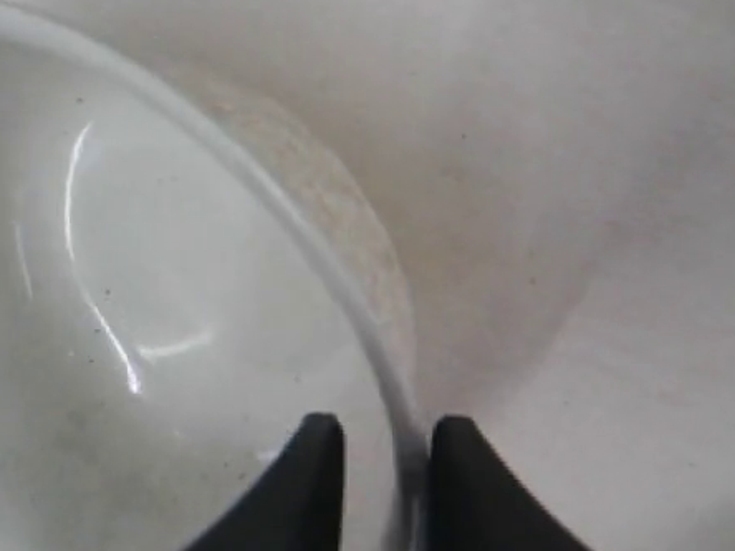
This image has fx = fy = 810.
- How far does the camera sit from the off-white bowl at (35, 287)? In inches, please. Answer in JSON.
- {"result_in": 7.0}
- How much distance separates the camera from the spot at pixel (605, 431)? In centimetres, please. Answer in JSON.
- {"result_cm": 18.1}
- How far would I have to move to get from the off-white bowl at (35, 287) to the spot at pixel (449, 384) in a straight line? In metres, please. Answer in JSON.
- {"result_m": 0.094}
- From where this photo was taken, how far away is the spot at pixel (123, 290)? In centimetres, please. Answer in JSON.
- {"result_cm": 18.0}
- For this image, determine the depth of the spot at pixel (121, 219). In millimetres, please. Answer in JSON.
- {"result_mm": 173}
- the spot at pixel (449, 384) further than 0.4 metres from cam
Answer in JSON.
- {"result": false}
